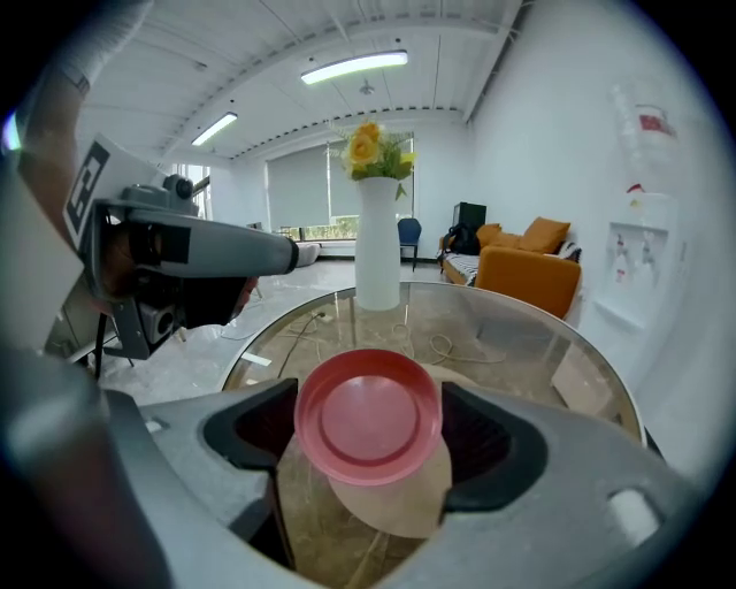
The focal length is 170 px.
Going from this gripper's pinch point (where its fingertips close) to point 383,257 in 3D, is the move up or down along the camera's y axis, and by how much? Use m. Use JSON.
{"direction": "up", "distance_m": 0.119}

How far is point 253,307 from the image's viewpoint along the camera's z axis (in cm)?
147.0

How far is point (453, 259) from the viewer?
157.6cm

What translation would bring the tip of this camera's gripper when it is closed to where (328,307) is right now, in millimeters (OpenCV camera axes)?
(-93, -21, 301)

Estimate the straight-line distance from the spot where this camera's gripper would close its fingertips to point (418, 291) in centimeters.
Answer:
40.6

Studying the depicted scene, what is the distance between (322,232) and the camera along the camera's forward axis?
3857 mm

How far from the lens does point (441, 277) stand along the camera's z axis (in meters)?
2.384

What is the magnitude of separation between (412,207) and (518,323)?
3.369m

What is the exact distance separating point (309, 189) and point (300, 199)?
320 millimetres

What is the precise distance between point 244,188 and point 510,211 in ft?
17.779

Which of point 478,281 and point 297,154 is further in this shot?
point 297,154

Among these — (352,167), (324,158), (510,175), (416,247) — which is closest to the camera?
(352,167)

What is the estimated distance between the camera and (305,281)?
7.684 feet

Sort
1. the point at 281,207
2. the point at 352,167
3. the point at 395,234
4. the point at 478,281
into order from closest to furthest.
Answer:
the point at 352,167 → the point at 395,234 → the point at 478,281 → the point at 281,207

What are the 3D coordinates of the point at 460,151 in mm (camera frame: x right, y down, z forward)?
(1672, -2651, 2447)

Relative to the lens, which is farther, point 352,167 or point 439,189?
point 439,189

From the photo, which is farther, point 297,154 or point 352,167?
point 297,154

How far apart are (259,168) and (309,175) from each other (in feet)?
4.694

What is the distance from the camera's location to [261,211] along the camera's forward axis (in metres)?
3.611

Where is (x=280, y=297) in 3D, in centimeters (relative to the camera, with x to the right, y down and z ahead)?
(-96.6, 3.1, 173.8)

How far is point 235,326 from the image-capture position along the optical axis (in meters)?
1.146

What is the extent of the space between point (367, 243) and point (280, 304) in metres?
1.536

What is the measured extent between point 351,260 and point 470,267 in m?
2.879

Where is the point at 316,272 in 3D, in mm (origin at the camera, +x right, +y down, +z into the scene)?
(-902, -380, 2850)

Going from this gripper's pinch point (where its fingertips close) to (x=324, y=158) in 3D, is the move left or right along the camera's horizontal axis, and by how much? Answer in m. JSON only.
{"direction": "left", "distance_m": 0.958}

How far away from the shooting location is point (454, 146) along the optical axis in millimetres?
2447

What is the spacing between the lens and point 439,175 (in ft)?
8.895
